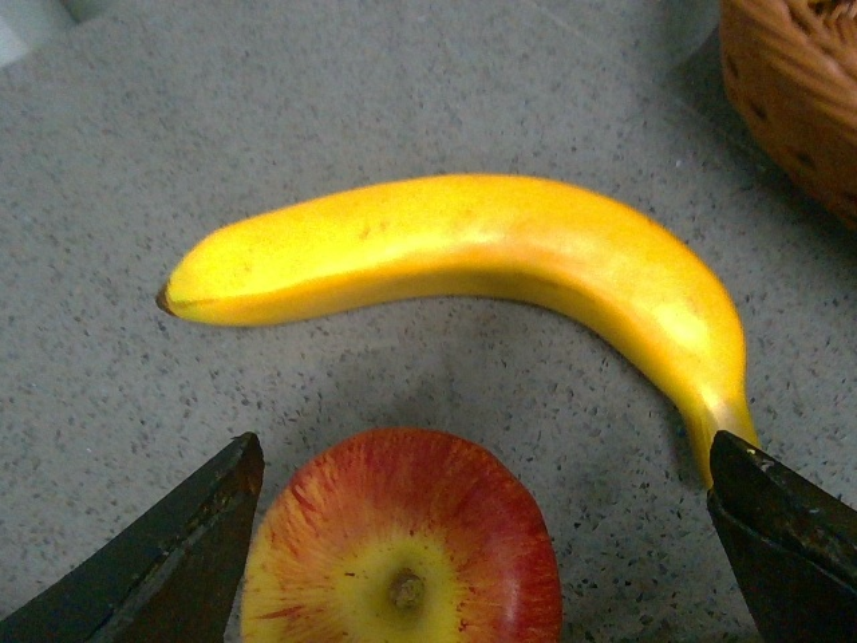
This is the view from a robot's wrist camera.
In a top-to-bottom list of what's in the photo, would the banana be placed ahead of the apple? Answer: yes
If an editor dragged the two together until they overlapped, respecting occlusion by depth, which of the banana or the apple would stay fully visible? Answer: the apple
Comparing closeness to the camera, which of these claims is a mistake: the apple is nearer or the banana is nearer? Answer: the banana is nearer
If you average the pixel positions of the banana and the apple, is the result to the right or left of the banana? Answer: left
For the banana to have a larger x coordinate than the apple, which way must the x-axis increase across the image: right or left? Answer: right
Moving sideways, through which edge could the brown woven wicker basket at (790, 50) leave the frame only after the longer trip: right or left? Answer: left
